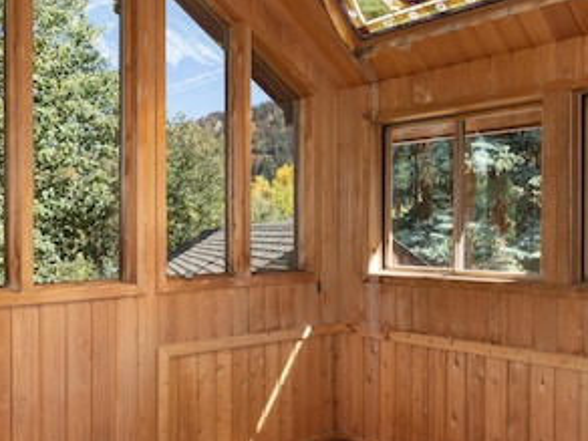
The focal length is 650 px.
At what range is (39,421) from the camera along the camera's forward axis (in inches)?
114

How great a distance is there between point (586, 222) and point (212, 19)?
233cm

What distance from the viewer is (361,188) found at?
13.9 feet

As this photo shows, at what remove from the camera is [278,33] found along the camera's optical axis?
401cm

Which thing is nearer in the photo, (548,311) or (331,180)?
(548,311)

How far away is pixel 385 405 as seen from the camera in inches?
160

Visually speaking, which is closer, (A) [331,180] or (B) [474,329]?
(B) [474,329]

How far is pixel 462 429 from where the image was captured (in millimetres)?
3636

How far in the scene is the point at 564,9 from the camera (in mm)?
3093

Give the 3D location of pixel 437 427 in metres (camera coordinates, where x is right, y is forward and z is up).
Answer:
(0.85, 3.75, -1.22)

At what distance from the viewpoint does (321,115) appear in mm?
4260

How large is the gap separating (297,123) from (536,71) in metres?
1.49

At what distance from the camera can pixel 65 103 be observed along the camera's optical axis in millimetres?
3096

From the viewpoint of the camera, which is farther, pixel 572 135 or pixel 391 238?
pixel 391 238

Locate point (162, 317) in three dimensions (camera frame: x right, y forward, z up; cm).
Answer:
(-70, 337, -51)

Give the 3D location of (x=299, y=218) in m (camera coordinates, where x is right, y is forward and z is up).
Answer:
(0.03, 4.21, 0.01)

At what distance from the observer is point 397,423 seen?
3976mm

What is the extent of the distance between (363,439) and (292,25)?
2678mm

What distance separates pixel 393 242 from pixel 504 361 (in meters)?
1.06

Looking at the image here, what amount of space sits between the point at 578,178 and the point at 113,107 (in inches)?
93.2

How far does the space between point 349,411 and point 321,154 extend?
173 cm
